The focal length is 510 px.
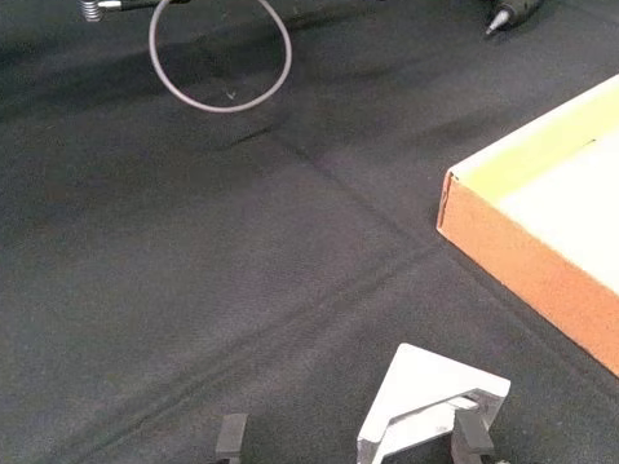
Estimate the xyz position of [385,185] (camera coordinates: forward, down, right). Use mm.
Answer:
(293, -26, 44)

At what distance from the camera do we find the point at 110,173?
0.996ft

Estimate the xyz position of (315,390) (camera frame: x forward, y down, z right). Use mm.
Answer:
(209, 66, 3)

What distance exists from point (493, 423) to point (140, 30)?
1.283ft

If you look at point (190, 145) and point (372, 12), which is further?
point (372, 12)

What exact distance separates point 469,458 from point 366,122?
237 mm

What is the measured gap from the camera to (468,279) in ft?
0.806

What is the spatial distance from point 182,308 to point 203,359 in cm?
3.0

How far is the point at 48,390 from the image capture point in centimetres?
21.1

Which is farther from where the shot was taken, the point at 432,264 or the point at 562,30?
the point at 562,30

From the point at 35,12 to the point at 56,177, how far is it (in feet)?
0.755

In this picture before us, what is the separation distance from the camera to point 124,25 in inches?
16.87

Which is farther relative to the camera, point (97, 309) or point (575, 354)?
point (97, 309)

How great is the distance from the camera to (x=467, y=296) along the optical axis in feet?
0.784

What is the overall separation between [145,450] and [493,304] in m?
0.163

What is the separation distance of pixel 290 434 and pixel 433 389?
6.2cm

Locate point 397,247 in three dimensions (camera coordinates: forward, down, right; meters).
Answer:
(0.260, 0.008, 0.045)

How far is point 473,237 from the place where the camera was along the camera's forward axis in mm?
245

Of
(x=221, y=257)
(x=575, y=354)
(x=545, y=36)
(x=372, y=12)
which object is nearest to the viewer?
(x=575, y=354)

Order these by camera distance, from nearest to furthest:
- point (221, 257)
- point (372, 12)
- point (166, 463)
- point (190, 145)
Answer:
point (166, 463)
point (221, 257)
point (190, 145)
point (372, 12)

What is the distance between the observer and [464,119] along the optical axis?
0.335m

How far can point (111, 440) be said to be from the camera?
0.645 ft

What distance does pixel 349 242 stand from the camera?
0.866 ft
